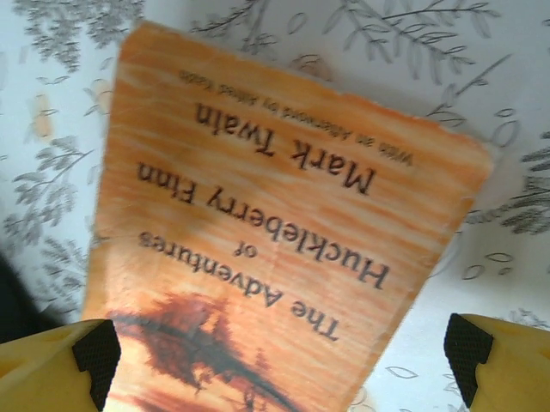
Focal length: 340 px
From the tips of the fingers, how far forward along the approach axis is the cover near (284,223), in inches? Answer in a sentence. The fingertips would draw level with the cover near (284,223) after a forward move of 0.7 inches.
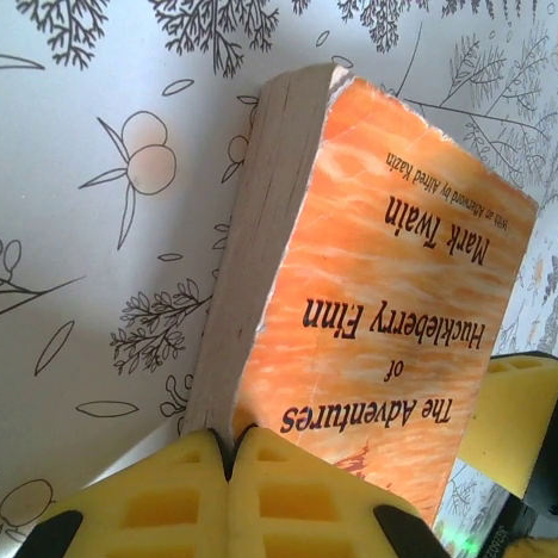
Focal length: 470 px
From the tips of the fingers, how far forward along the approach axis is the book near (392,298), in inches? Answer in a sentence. The fingertips would draw level with the book near (392,298) after a forward move of 1.0 inches.
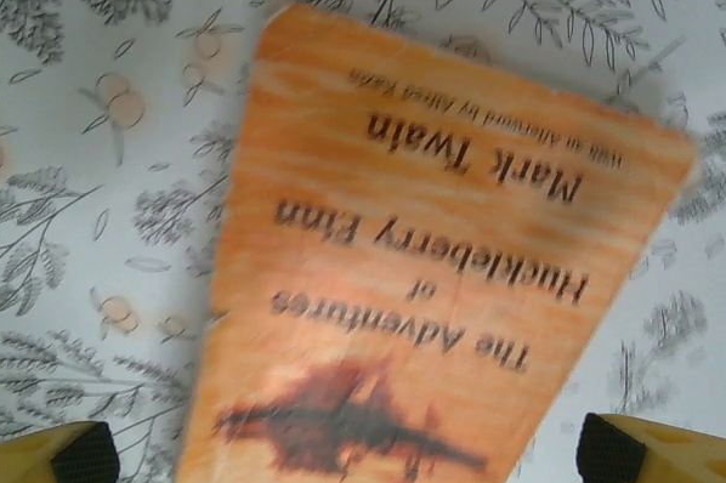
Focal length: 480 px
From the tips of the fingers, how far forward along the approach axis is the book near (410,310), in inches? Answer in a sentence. The fingertips would draw level with the book near (410,310) after a forward move of 1.5 inches.
